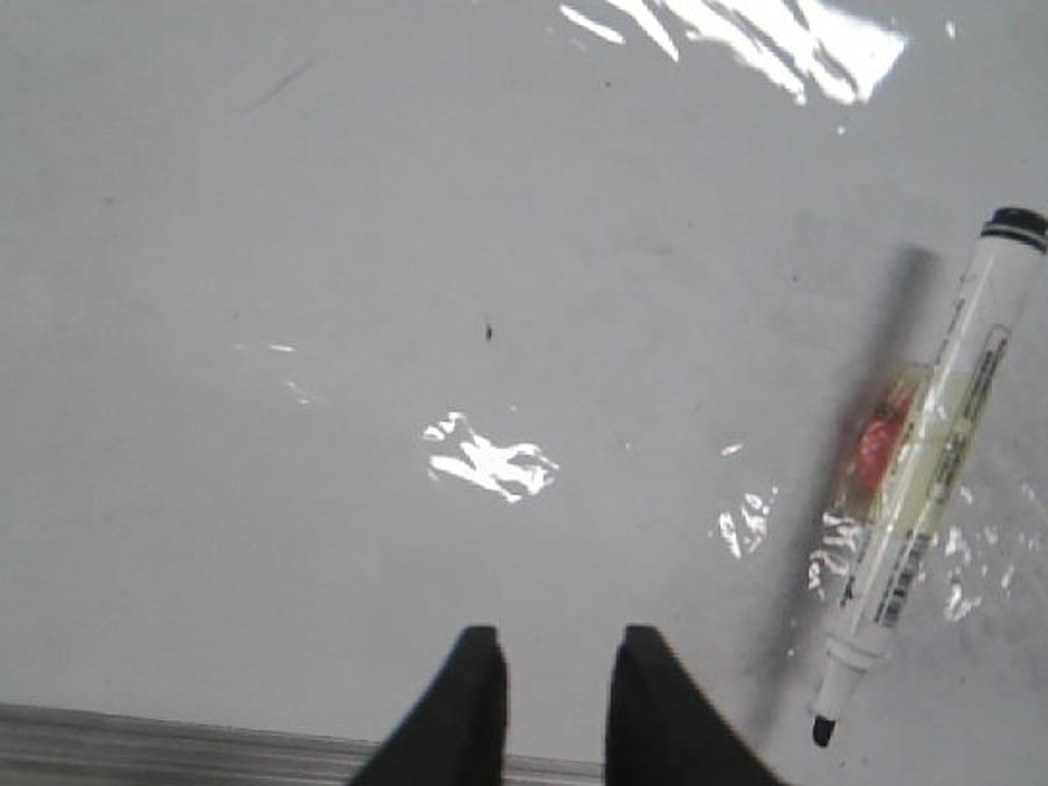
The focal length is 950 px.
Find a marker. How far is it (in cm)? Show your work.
Position in the image: (935, 438)
Edges: (813, 739), (1017, 208)
Size in the image = √((1017 − 813)² + (739 − 208)²) = 569 px
Real size ≈ 14.6 cm
Depth = focal length × real size ÷ size in the image = 950 × 14.6 ÷ 569 = 24.4 cm
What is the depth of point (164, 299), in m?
0.187
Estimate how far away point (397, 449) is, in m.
0.207
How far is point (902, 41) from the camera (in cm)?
24.3
